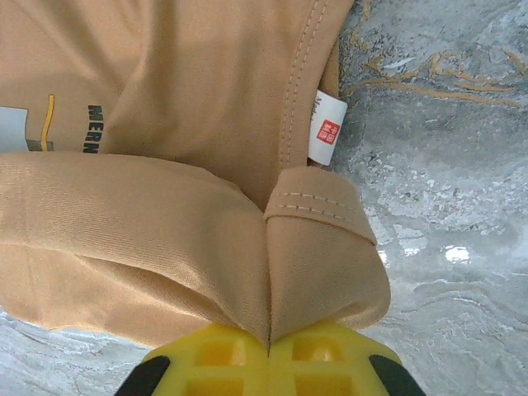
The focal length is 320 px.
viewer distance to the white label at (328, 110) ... 13cm.
